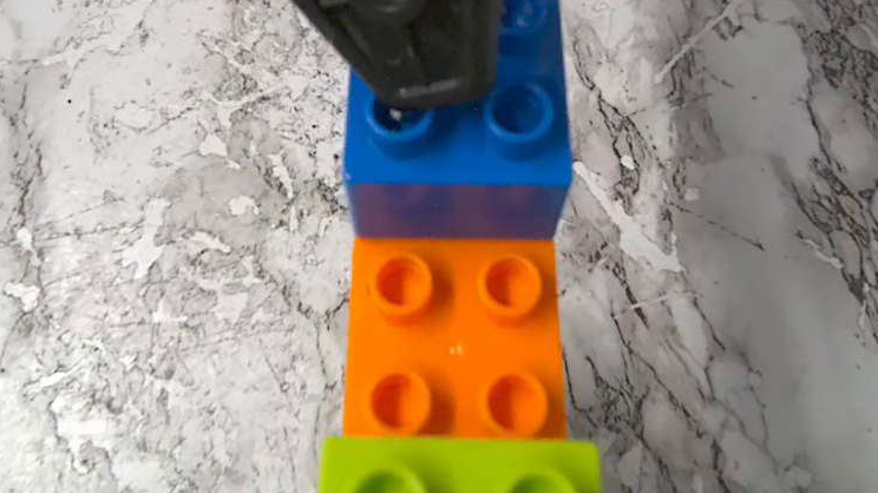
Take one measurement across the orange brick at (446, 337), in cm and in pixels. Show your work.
Real span ~ 3.0 cm
Edges: (348, 336), (558, 340)
Span in pixels = sqrt((558 - 348)**2 + (340 - 336)**2) = 210 px
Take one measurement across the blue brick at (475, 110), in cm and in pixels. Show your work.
Real span ~ 3.1 cm
Edges: (347, 110), (565, 110)
Span in pixels = 565 - 347 = 218 px
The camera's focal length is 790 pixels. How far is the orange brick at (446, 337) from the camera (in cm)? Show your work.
Depth = focal length * real span / span in pixels = 790 * 3.0 / 210 = 11.3 cm
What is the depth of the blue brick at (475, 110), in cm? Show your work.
Depth = focal length * real span / span in pixels = 790 * 3.1 / 218 = 11.2 cm
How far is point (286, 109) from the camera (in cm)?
28.5
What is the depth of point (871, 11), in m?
0.309
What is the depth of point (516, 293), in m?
0.115
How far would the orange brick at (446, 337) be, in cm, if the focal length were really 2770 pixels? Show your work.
Depth = focal length * real span / span in pixels = 2770 * 3.0 / 210 = 39.6 cm
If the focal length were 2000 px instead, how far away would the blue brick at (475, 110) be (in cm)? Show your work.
Depth = focal length * real span / span in pixels = 2000 * 3.1 / 218 = 28.4 cm
